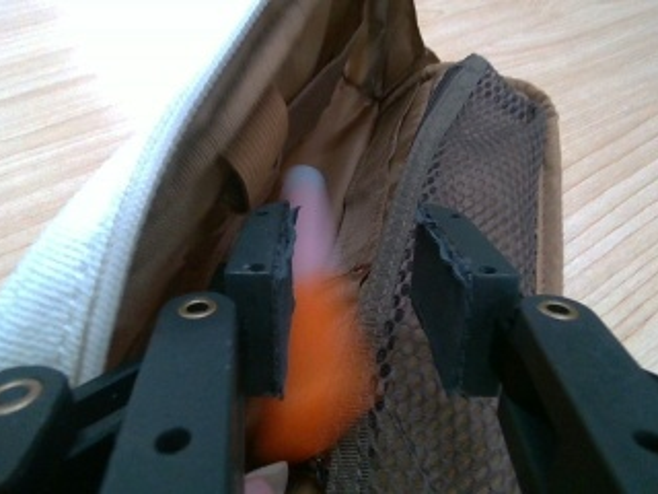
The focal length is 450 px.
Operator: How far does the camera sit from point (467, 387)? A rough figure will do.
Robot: 8 centimetres
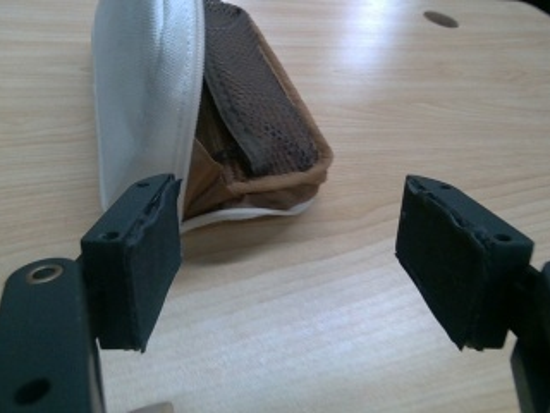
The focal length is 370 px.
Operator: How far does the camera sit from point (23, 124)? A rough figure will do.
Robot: 23 centimetres
